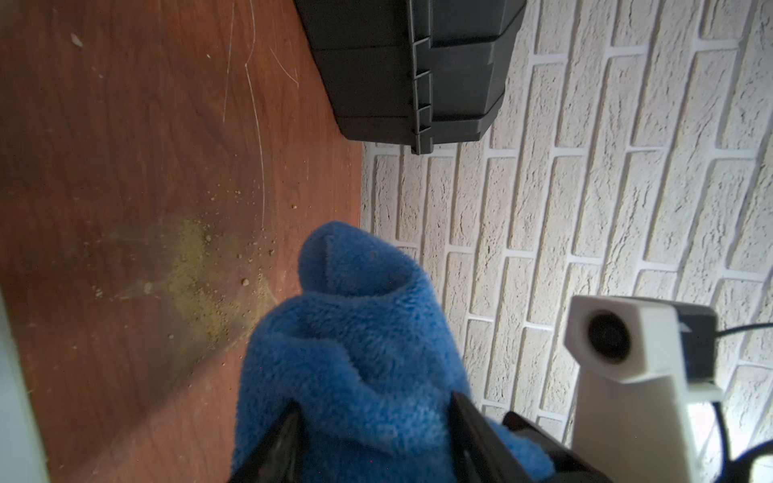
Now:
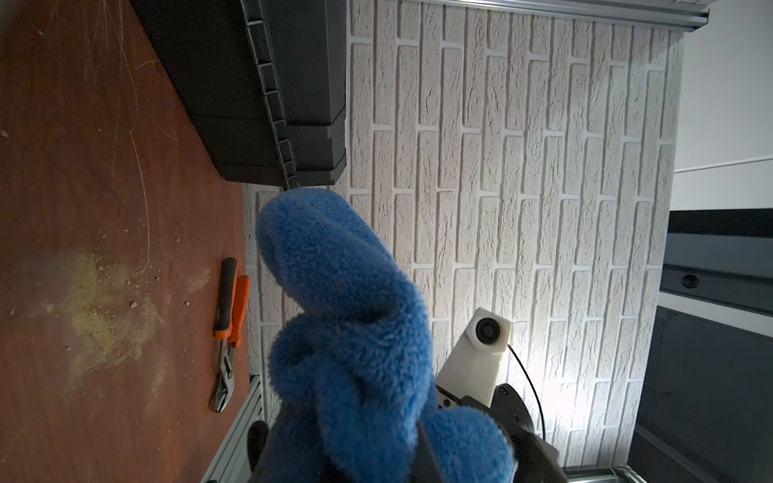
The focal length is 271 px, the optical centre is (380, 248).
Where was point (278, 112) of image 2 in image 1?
[423, 25]
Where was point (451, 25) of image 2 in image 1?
out of view
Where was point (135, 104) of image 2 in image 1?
[250, 27]
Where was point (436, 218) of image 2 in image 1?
[618, 193]
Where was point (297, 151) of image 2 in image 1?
[438, 90]
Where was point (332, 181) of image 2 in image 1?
[477, 135]
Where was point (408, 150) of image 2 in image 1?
[586, 90]
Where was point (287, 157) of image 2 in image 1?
[424, 101]
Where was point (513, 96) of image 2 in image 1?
out of view
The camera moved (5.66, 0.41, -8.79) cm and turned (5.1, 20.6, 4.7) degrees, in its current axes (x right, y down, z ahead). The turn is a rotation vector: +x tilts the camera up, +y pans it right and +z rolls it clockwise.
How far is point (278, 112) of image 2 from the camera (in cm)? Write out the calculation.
In image 1: (423, 25)
Lens distortion: small, but non-square pixels can throw off triangulation
Depth by eye ≈ 30.0 cm
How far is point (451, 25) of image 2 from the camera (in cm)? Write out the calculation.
In image 1: out of view, so can't triangulate
Depth by eye ≈ 53.3 cm
